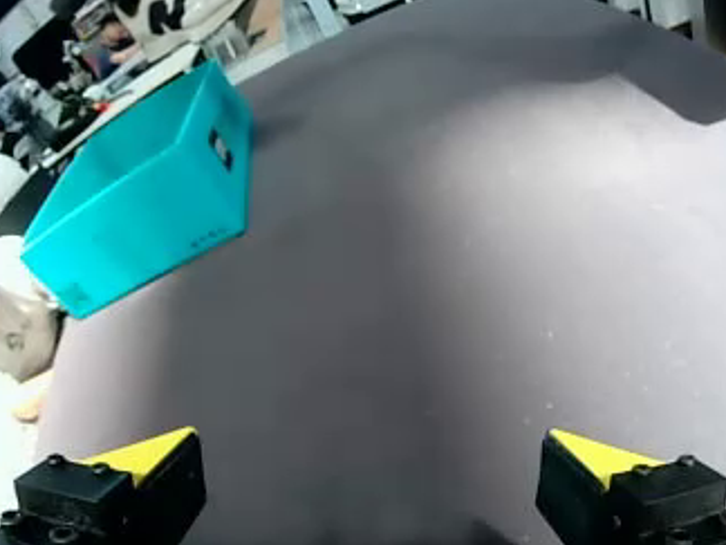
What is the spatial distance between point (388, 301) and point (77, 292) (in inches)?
17.60

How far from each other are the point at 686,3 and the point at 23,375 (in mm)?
2777

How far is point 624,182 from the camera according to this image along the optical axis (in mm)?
365

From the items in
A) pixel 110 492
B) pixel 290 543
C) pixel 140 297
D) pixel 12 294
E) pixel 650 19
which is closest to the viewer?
pixel 110 492

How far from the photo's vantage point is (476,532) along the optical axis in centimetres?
23.9

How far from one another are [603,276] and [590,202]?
0.083 m

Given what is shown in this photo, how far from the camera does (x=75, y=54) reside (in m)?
4.393

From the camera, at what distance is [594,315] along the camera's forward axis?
30.1 centimetres

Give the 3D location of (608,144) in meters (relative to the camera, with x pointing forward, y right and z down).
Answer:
(0.404, 0.237, -0.123)

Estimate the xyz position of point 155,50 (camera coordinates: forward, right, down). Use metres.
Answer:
(0.628, -0.324, -0.341)

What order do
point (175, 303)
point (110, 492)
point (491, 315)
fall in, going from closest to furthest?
1. point (110, 492)
2. point (491, 315)
3. point (175, 303)

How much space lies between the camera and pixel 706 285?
27.1cm

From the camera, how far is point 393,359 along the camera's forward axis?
13.76 inches

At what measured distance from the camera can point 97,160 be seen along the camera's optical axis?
2.549 ft

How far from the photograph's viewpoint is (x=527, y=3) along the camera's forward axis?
727mm

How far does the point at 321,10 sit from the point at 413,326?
1.981m

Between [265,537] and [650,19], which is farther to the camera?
[650,19]

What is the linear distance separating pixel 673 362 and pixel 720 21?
2.069 metres

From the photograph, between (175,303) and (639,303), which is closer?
(639,303)

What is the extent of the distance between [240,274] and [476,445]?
0.322 metres

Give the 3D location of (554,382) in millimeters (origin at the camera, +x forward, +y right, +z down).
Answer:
(283, 123, 71)

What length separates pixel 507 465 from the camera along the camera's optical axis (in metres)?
0.260

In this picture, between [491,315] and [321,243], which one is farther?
[321,243]
